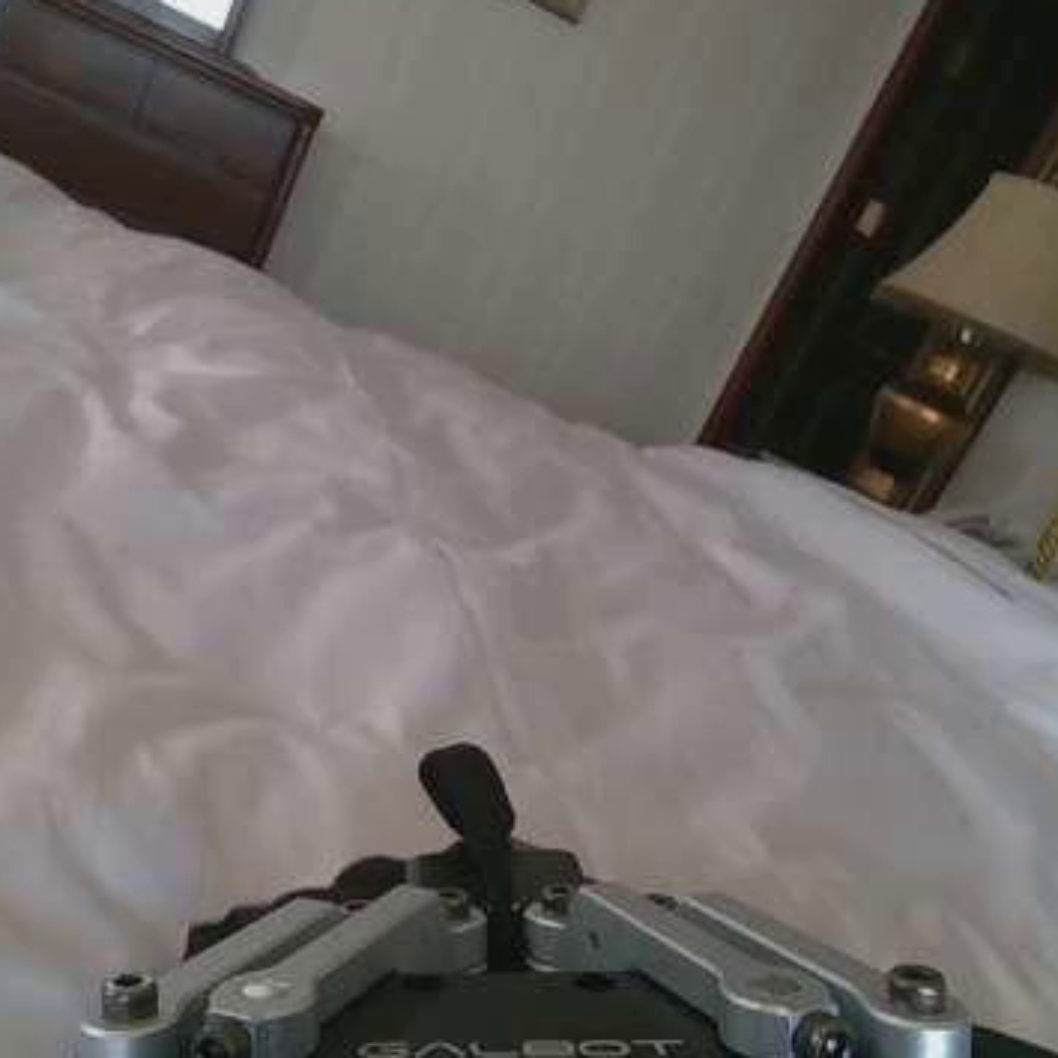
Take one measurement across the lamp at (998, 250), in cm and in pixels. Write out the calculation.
Physical size ≈ 33.9 cm
Edge pixels: (966, 344), (1024, 177)
Size in the image = sqrt((1024 - 966)^2 + (344 - 177)^2) = 177 px
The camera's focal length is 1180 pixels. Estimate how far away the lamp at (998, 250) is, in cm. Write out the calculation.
Depth = focal length * physical size / size in the image = 1180 * 33.9 / 177 = 226.0 cm
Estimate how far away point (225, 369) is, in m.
0.883
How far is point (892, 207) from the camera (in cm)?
349.0
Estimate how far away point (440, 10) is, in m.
3.195
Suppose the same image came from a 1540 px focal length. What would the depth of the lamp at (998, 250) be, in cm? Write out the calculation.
Depth = focal length * physical size / size in the image = 1540 * 33.9 / 177 = 294.9 cm
